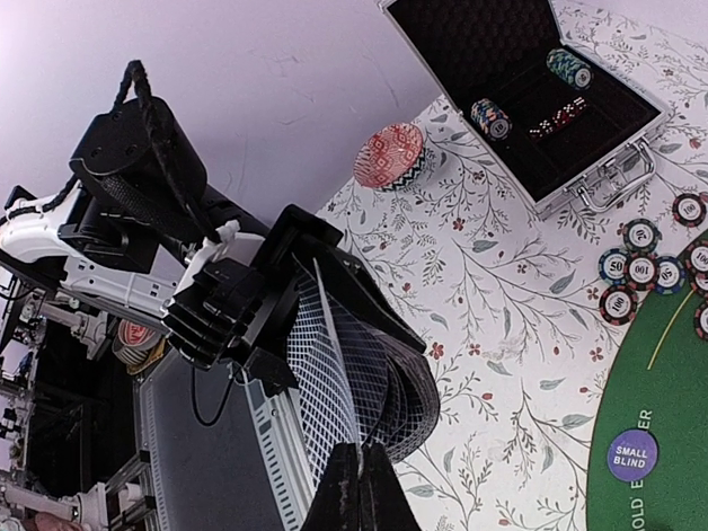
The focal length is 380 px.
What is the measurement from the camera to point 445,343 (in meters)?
0.421

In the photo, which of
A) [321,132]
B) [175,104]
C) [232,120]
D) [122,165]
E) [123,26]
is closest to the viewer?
[122,165]

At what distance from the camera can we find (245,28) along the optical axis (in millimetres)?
484

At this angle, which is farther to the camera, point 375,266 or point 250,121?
point 250,121

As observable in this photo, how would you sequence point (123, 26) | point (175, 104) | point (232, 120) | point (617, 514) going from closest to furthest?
point (617, 514), point (123, 26), point (175, 104), point (232, 120)

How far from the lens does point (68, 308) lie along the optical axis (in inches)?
43.38

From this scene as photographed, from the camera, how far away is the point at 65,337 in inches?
129.73

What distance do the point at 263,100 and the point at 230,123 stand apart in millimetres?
65

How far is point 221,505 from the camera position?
1.715ft

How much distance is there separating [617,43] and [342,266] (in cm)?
56.0

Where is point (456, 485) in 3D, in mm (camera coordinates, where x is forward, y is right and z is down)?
(341, 104, 225)

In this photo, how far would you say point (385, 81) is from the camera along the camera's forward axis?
622 millimetres

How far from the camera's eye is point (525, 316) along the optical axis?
0.375 metres

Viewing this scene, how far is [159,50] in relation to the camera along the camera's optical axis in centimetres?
45.5

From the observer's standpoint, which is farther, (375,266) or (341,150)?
(341,150)

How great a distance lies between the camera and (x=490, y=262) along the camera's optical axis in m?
0.427

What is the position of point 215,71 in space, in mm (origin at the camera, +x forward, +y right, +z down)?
(513, -212, -297)

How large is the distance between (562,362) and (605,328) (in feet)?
0.181

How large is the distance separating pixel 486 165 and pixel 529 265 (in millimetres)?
164

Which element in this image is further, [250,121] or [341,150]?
[341,150]

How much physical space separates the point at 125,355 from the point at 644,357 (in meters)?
1.006

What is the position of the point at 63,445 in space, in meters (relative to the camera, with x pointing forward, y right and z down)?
(2.584, -2.687, 1.677)

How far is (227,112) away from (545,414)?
60.1 centimetres
